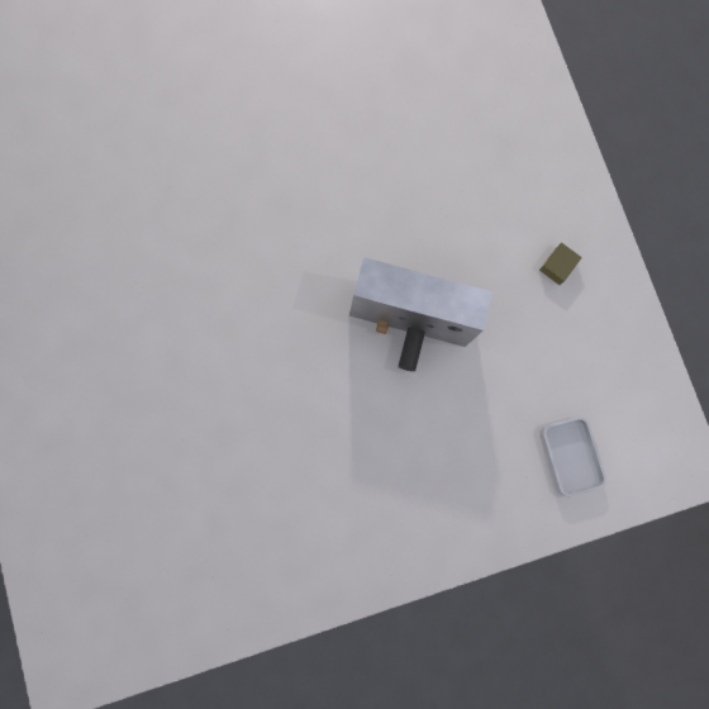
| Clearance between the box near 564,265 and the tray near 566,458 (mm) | 233 mm |
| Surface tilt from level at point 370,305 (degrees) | 89 degrees |
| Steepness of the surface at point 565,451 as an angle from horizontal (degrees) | 0 degrees |
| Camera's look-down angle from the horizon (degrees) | 79 degrees |
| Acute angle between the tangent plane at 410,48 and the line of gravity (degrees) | 90 degrees |
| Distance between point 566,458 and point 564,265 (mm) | 332 mm |
